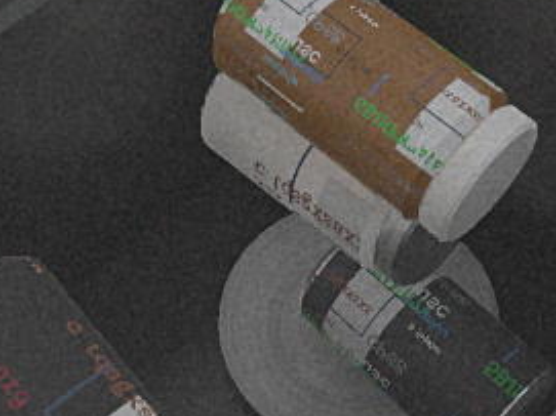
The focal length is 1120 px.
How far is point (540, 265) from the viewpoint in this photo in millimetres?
649

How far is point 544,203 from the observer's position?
605 mm

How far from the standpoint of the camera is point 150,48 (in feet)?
1.870

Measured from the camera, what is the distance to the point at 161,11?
1.827 feet

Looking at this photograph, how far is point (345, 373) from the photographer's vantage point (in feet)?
2.039

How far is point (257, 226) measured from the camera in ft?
2.231
